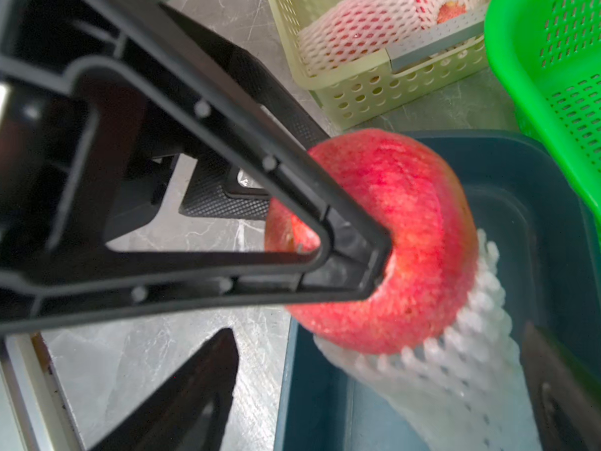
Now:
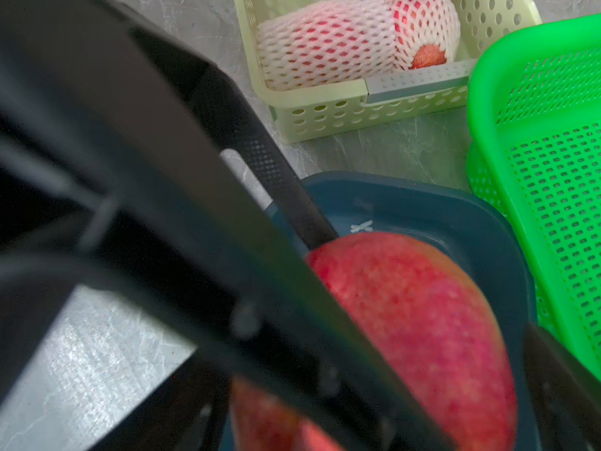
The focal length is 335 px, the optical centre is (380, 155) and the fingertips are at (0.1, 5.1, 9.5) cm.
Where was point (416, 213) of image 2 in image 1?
[463, 166]
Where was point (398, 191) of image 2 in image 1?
[434, 143]
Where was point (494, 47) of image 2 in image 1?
out of view
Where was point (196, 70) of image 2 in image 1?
[227, 49]
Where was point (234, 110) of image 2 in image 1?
[256, 73]
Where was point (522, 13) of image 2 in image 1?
out of view
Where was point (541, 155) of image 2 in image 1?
out of view
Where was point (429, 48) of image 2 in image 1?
[448, 8]
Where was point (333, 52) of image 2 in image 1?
[360, 37]
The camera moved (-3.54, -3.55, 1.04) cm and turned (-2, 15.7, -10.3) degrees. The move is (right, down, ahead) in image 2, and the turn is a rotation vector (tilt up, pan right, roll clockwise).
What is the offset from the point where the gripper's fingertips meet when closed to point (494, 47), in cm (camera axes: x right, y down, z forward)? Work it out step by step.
In image 1: out of view, so can't triangulate
Depth ≈ 22.0 cm
Right of the camera ≈ 7.5 cm
Down from the camera ≈ -6.6 cm
Offset = (right, down, depth) - fingertips = (7.5, -6.6, 22.0) - (0.1, 5.1, 9.5) = (7.4, -11.7, 12.5) cm
Between the fingers? no
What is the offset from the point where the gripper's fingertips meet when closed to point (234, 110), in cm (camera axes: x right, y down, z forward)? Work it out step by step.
In image 1: (256, 73)
Lens distortion: small
With the camera's turn undone = (256, 73) rotated by (2, -15.7, 10.3) degrees = (157, 13)
Shift in y = 13 - 110 = -97 px
Pixels from centre = 13 - 155 = -142 px
Depth = (focal length × move down - pixels from centre × move ahead) / shift = (335 × (-3.55) - (-142) × 1.04) / (-97) = (-1189.25 - (-147.68)) / (-97) = -1041.57 / (-97) = 10.7 cm
Right of the camera = (x - centre x) × depth / focal length = (234 - 380) × 10.7 / 335 = -4.7 cm
Down from the camera = (y - centre y) × depth / focal length = (110 - 155) × 10.7 / 335 = -1.4 cm
Offset = (right, down, depth) - fingertips = (-4.7, -1.4, 10.7) - (0.1, 5.1, 9.5) = (-4.8, -6.5, 1.2) cm
Between the fingers? no
